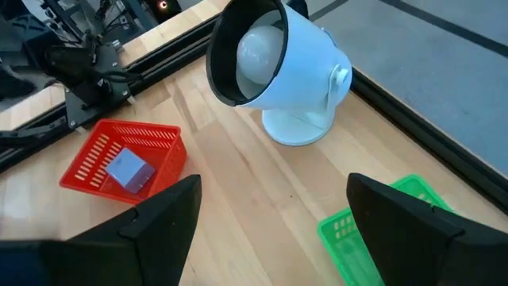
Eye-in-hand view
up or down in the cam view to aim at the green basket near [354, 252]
Down.
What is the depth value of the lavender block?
Around 36.8 cm.
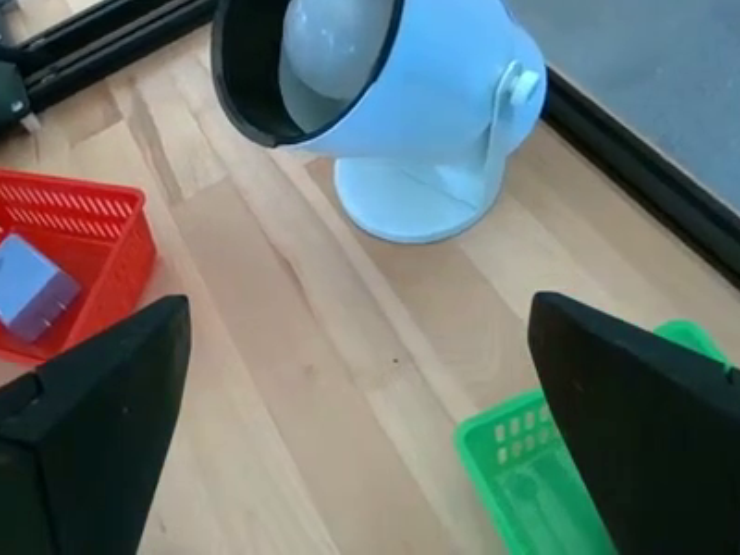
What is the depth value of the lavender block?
Around 36.8 cm.
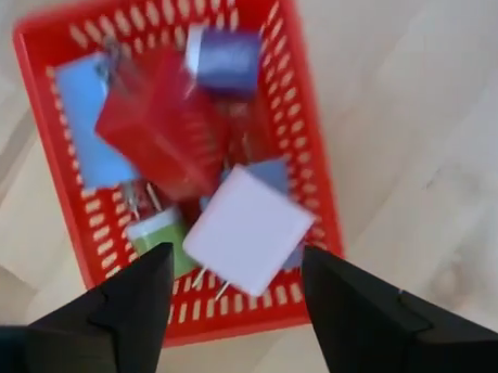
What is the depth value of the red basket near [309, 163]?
Around 14.6 cm.
